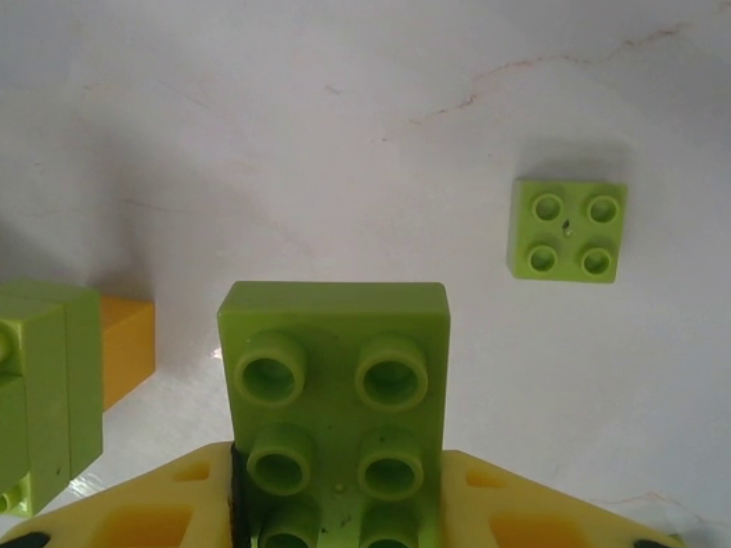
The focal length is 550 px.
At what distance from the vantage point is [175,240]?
213mm

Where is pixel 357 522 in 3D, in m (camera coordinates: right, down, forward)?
(-0.001, 0.040, 0.086)

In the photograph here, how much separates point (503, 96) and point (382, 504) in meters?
0.147

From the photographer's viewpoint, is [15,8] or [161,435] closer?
[15,8]

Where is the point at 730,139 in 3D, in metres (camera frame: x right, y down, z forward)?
(0.117, -0.043, 0.182)

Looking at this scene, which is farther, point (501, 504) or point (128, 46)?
point (128, 46)

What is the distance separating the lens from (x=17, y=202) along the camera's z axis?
0.714 feet

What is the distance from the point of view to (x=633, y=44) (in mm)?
179

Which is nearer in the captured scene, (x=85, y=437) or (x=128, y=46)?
(x=85, y=437)

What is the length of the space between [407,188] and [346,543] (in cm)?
13.4

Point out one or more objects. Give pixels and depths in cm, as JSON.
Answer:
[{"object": "loose lime-green square brick", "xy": [569, 230], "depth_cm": 17.5}, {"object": "lime-green rectangular lego brick", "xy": [335, 407], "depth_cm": 7.9}]

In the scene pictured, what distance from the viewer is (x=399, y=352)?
2.85 inches

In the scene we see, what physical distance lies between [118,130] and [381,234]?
110mm

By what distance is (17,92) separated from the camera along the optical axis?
20.7 cm

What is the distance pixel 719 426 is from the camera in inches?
8.00

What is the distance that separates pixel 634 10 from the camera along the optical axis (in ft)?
0.580

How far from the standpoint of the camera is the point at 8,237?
8.74 inches

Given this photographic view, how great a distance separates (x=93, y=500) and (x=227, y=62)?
16.6cm
